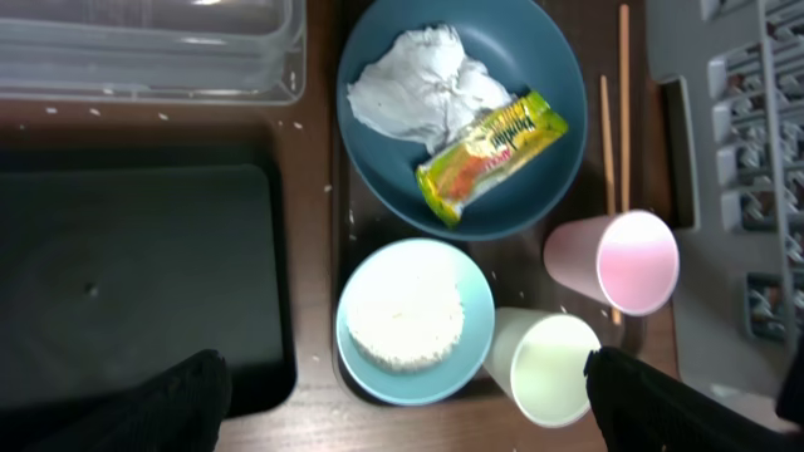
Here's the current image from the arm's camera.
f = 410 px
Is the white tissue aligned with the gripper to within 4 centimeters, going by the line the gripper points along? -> Yes
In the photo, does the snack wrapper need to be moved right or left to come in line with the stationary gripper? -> left
